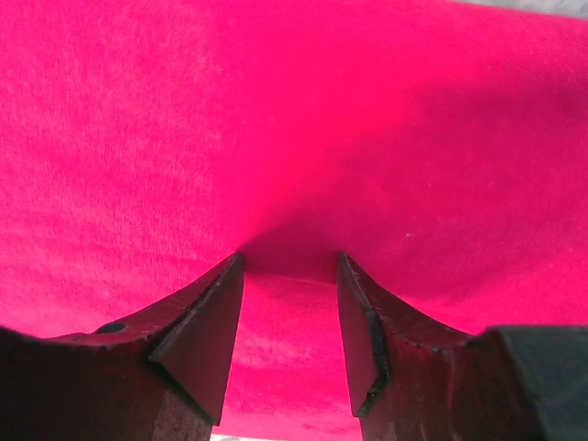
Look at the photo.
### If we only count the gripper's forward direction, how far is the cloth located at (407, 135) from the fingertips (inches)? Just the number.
0.9

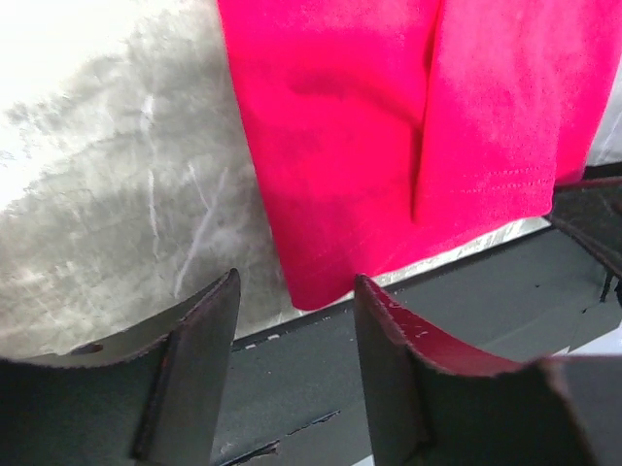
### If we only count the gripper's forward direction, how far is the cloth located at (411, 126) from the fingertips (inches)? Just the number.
1.8

